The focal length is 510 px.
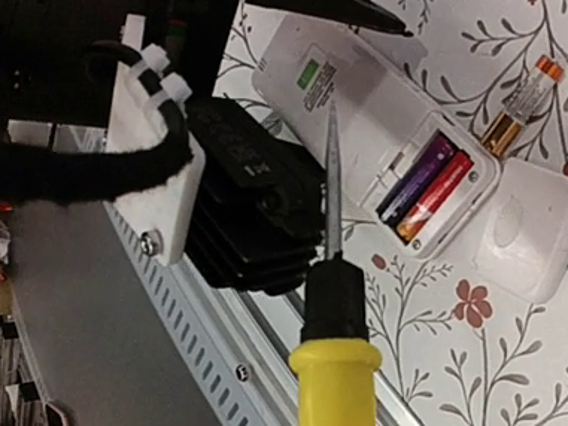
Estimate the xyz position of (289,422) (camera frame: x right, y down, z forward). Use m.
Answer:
(0.002, 0.115, 0.265)

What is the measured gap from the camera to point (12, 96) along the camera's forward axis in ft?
0.52

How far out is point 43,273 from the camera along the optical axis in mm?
576

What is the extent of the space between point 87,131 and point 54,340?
0.26 meters

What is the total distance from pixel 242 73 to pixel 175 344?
0.19 m

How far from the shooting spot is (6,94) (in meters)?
0.16

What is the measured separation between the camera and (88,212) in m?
0.46

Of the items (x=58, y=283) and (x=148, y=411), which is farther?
(x=58, y=283)

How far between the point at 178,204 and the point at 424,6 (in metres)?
0.15

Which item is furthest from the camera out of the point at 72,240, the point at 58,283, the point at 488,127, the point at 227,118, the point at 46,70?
the point at 58,283

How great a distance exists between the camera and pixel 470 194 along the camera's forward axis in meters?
0.19

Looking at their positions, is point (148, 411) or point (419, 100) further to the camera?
point (148, 411)

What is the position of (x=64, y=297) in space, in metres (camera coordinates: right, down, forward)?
(-0.241, 0.088, 0.520)

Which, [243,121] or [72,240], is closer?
[243,121]

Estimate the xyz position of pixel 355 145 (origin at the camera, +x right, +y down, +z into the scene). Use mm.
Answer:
(31, -29, 217)

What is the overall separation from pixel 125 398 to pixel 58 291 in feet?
0.59

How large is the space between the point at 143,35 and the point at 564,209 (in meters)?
0.15

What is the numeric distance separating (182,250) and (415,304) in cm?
12.2

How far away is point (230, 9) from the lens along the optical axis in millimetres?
154

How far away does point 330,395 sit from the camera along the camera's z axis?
0.09 m

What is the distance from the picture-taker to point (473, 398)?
0.19 metres

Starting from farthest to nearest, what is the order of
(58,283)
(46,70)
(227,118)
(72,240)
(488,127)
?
(58,283), (72,240), (488,127), (46,70), (227,118)

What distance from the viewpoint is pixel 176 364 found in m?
0.35
